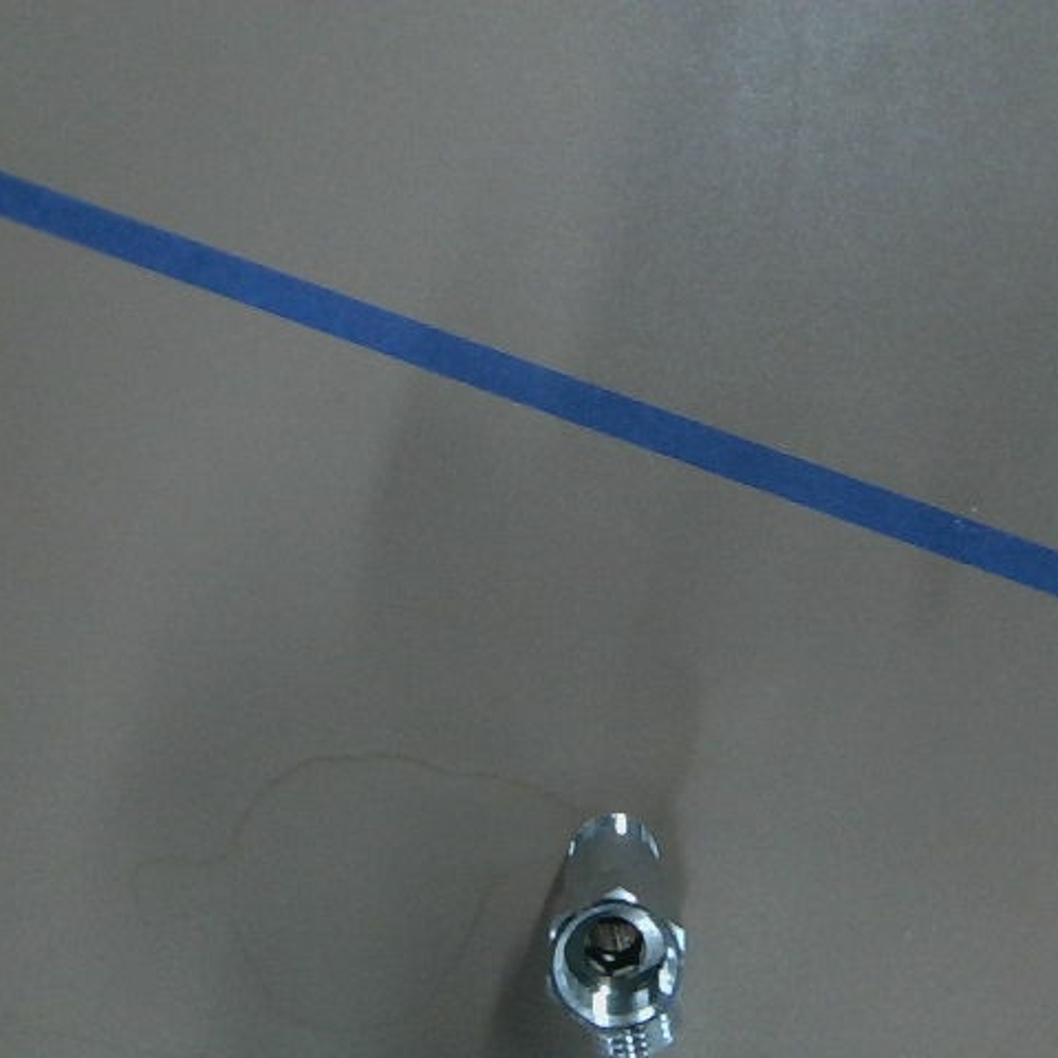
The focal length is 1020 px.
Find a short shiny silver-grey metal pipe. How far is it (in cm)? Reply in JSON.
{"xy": [616, 935], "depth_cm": 19.7}
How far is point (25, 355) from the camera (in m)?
0.243
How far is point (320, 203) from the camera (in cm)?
24.0
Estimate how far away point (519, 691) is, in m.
0.242
